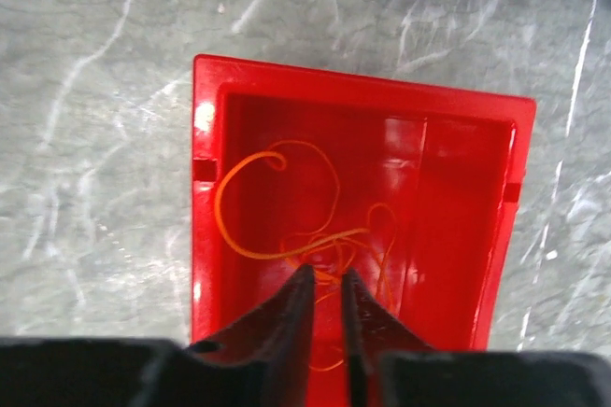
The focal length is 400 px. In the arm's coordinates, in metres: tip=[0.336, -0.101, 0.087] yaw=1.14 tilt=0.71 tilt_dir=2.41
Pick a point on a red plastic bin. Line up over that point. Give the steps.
Red plastic bin: pixel (423, 144)
Where the gripper would land: (301, 229)
Error right in the image ≈ 0.066 m
Error up in the image ≈ 0.046 m
Image right, in the arm's axes = (cos(yaw), sin(yaw)) = (cos(1.14), sin(1.14)) = (0.418, 0.909)
Image up, in the arm's axes = (-sin(yaw), cos(yaw)) = (-0.909, 0.418)
Move = error right × image right + error up × image up = 0.066 × (0.418, 0.909) + 0.046 × (-0.909, 0.418) = (-0.014, 0.079) m
New position = tip + move = (0.336, -0.101) + (-0.014, 0.079) = (0.322, -0.022) m
Length of the move = √((-0.014)² + 0.079²) = 0.080 m
Lined up to begin with (within 0.02 m)? 0.080 ≥ 0.02, so no
